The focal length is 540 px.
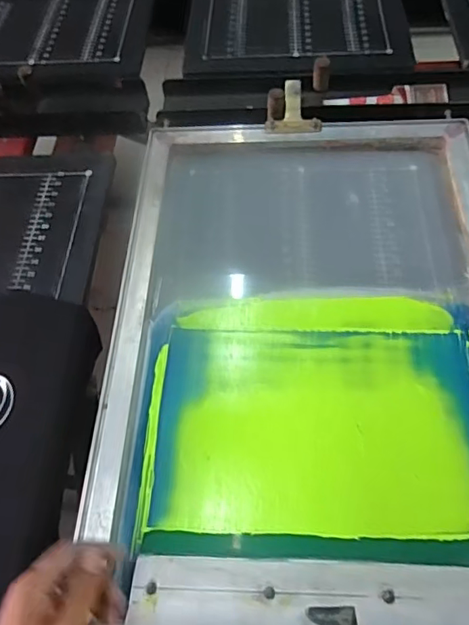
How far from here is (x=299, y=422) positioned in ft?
1.928

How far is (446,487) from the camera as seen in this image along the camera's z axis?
0.546 metres

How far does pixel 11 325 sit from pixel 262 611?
0.423 meters

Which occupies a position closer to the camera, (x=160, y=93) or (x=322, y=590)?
(x=322, y=590)

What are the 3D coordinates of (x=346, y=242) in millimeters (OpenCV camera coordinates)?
(146, -92, 698)

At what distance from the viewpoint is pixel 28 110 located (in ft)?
2.795

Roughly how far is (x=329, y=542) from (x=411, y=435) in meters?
0.136

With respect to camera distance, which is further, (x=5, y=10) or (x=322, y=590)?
(x=5, y=10)

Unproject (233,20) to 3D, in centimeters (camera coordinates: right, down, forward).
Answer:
(-0.1, -53.4, 93.9)

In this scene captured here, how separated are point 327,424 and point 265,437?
0.218ft

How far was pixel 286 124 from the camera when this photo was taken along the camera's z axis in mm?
770

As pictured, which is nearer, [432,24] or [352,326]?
[352,326]

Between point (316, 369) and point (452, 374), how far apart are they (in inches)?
5.83

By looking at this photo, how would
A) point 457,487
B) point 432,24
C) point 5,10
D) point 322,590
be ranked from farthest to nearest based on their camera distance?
point 432,24
point 5,10
point 457,487
point 322,590

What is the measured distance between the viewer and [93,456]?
0.573 m

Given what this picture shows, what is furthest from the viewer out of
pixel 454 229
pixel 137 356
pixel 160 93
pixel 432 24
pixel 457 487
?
pixel 432 24

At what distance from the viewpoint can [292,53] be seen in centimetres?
88.3

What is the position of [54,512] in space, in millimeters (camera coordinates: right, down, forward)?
(-199, 218, 610)

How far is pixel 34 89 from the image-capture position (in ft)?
2.766

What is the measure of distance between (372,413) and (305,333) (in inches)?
4.58

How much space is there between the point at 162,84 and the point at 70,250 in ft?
1.087

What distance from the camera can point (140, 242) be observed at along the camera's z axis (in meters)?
0.695

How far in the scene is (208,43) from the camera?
90.9 cm
